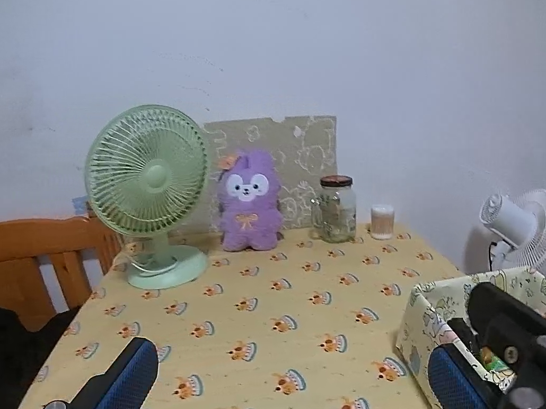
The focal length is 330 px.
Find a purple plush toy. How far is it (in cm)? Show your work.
Location: (247, 201)
Edge pixels: (219, 202), (277, 199)
Span in pixels = sqrt((277 - 219)^2 + (202 - 199)^2) = 58 px
True span ≈ 12.9 cm
Depth = focal length * true span / span in pixels = 330 * 12.9 / 58 = 73.4 cm
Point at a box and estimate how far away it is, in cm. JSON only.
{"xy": [420, 343], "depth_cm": 30.9}
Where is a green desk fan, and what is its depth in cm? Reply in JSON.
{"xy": [149, 200], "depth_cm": 47.4}
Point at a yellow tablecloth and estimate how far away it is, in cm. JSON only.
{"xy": [266, 354], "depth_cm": 39.8}
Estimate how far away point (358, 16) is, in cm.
64.8
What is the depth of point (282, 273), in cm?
60.3
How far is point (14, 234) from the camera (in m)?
0.669
